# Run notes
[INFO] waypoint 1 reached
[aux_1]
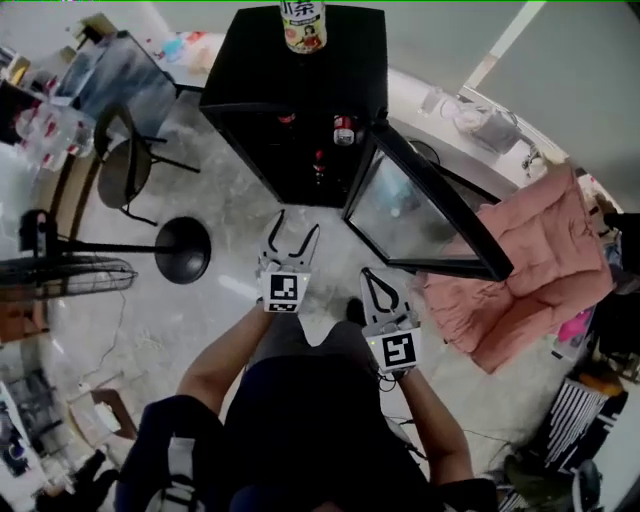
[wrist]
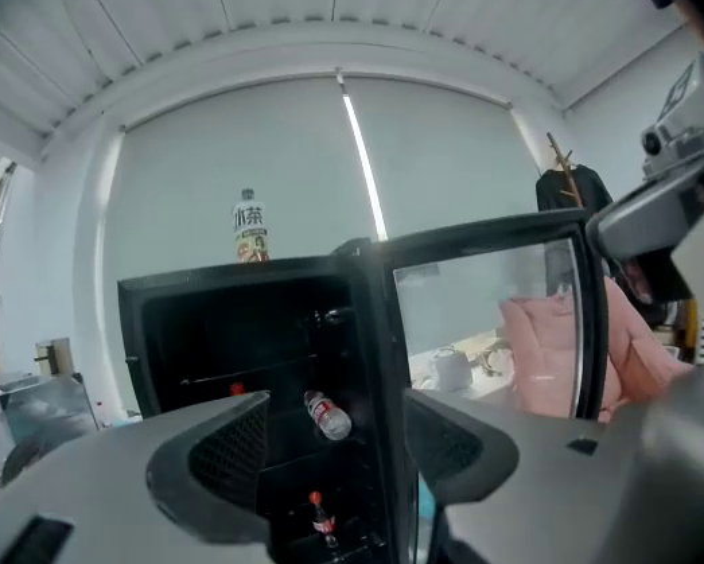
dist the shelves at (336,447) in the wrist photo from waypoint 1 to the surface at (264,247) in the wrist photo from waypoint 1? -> Just about 47.6 cm.
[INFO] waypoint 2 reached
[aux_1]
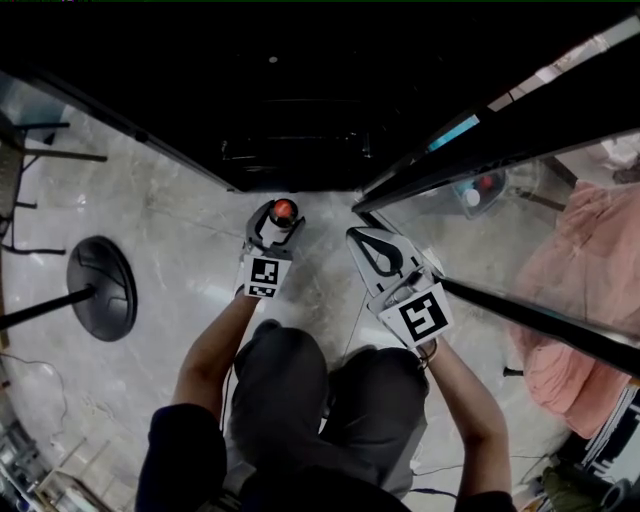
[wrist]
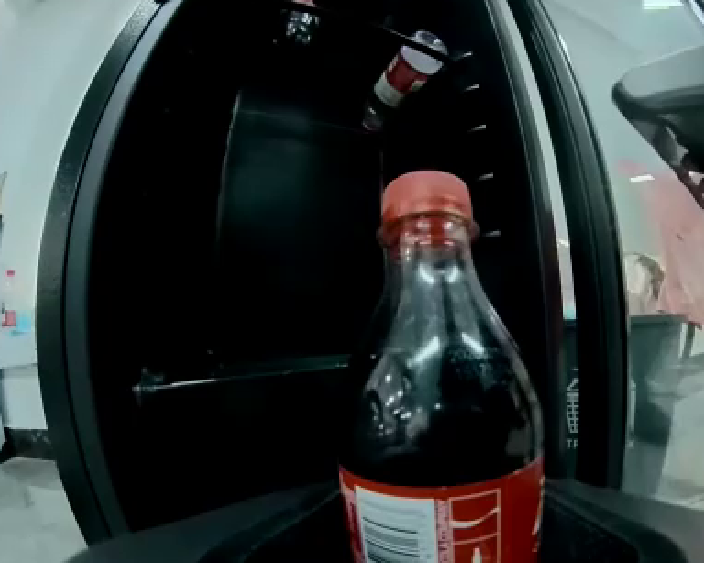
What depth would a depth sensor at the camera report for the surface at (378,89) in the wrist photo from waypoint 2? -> Looks like 45.1 cm.
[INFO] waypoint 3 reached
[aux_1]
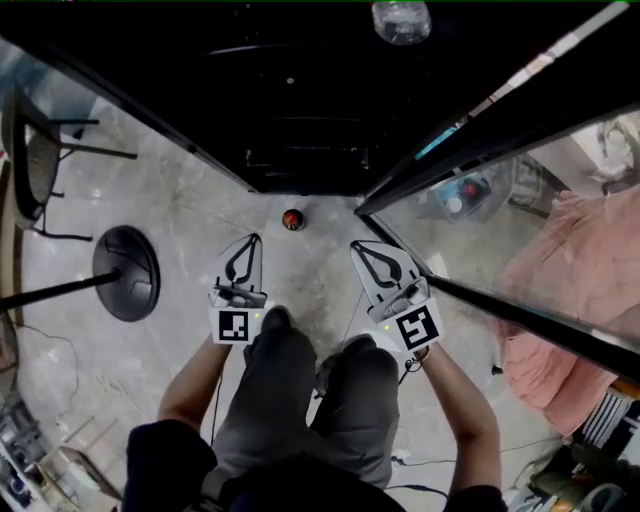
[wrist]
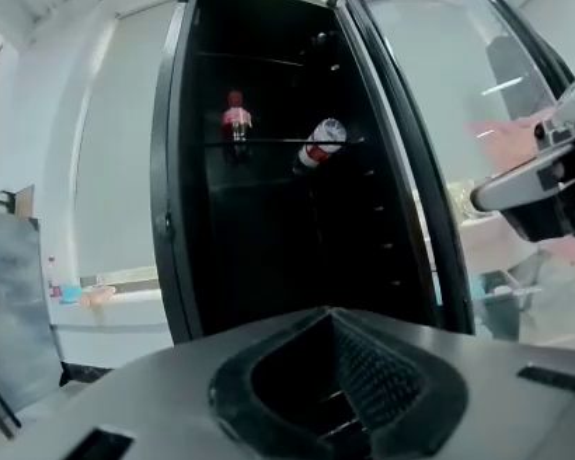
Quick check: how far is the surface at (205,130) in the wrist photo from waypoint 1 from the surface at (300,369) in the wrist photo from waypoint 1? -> My estimate is 157.7 cm.
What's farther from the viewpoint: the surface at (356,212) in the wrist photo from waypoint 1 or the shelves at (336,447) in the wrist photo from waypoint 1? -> The surface at (356,212) in the wrist photo from waypoint 1 is deeper.
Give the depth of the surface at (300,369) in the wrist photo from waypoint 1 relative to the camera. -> 53.0 cm or so.
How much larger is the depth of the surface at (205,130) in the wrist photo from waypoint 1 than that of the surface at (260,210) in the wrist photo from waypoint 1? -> Depth difference is 55.5 cm.
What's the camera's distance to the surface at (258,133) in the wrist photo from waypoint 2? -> Estimated at 48.9 cm.
